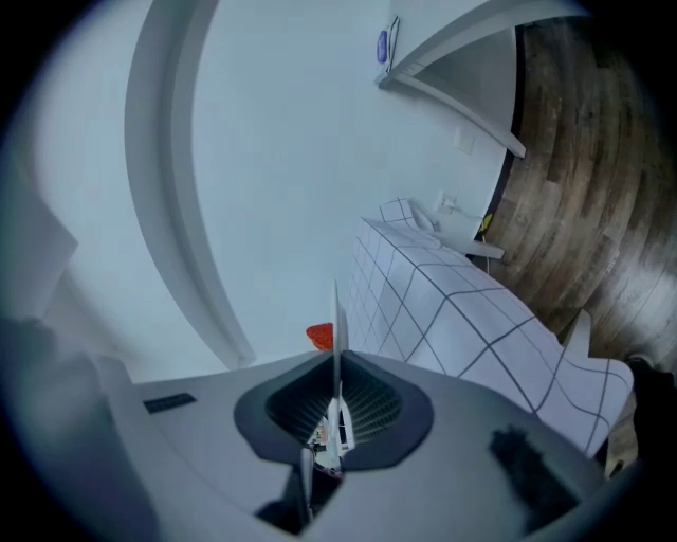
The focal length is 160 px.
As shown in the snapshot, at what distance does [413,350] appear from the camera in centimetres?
20.7

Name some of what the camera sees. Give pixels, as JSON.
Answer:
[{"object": "plate", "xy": [335, 319]}, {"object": "strawberry", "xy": [321, 336]}]

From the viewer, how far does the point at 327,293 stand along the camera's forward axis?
2.447 feet

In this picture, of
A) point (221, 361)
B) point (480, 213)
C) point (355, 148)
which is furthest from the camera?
point (221, 361)

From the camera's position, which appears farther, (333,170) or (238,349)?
(238,349)

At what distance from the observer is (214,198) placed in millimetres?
433

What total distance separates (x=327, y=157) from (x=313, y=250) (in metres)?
0.327

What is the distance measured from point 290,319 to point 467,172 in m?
1.061

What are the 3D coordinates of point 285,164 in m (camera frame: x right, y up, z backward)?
(-0.160, 0.319, -0.419)

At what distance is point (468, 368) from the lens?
4.48 inches

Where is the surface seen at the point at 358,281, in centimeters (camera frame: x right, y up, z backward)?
(6.3, -3.4, -50.3)

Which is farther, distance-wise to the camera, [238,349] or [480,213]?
[238,349]

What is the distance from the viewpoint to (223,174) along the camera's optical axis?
15.64 inches

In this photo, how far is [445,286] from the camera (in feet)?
0.596

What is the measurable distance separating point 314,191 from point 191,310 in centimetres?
74.3

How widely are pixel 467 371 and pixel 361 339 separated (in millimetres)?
354

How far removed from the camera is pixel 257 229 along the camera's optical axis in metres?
0.524

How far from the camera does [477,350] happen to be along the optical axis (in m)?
0.110
